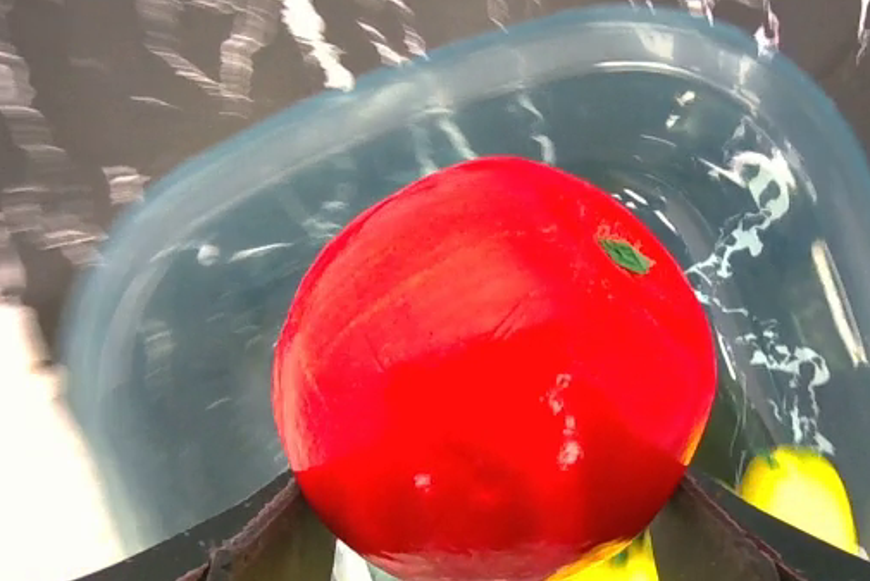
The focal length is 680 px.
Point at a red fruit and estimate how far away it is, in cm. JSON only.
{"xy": [497, 373], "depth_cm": 9.4}
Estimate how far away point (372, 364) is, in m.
0.10
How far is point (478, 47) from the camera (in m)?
0.27
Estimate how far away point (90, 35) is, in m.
0.28
